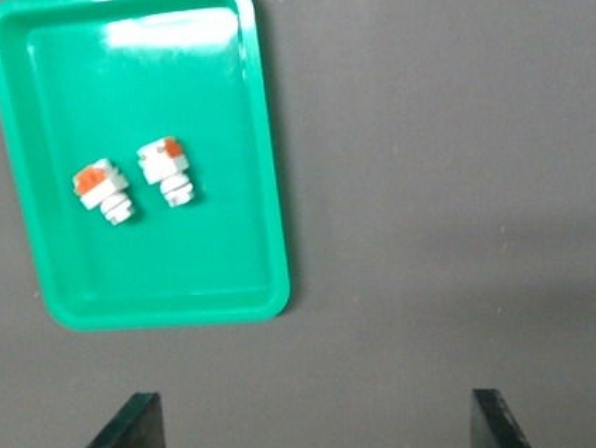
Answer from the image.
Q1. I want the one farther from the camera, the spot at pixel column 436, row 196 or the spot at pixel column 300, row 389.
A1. The spot at pixel column 300, row 389.

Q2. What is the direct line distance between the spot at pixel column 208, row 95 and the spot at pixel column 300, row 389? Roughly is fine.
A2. 13 inches.

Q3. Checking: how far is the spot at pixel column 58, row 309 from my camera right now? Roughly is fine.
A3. 24 inches.

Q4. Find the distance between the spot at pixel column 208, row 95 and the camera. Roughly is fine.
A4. 22 inches.

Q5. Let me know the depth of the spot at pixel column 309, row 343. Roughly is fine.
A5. 23 inches.

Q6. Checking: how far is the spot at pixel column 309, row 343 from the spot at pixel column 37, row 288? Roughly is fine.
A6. 12 inches.

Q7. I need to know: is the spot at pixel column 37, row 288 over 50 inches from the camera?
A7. No.

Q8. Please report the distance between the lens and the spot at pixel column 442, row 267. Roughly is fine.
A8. 22 inches.

